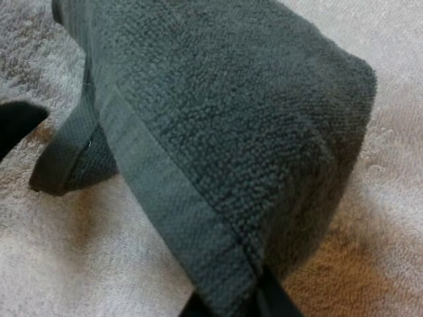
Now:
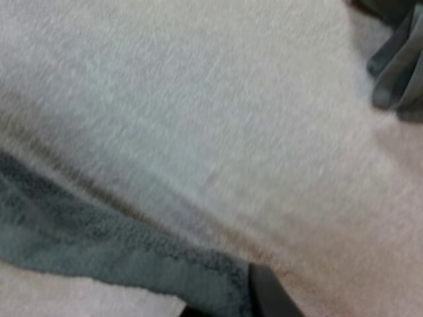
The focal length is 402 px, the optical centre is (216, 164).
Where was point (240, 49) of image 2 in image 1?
out of view
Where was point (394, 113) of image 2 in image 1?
out of view
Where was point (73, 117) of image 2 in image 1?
out of view
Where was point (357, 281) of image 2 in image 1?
out of view
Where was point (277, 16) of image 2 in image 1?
out of view
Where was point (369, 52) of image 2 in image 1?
out of view
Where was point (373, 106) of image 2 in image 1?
out of view
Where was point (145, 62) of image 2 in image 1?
out of view
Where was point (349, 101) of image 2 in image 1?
out of view
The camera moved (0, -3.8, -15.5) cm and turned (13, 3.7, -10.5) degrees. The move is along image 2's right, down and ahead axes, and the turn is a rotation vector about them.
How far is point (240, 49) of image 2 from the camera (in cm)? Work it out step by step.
In image 1: out of view, so can't triangulate
Estimated depth ≈ 46.8 cm
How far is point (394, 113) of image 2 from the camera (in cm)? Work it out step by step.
In image 1: out of view, so can't triangulate
Estimated depth ≈ 45.5 cm
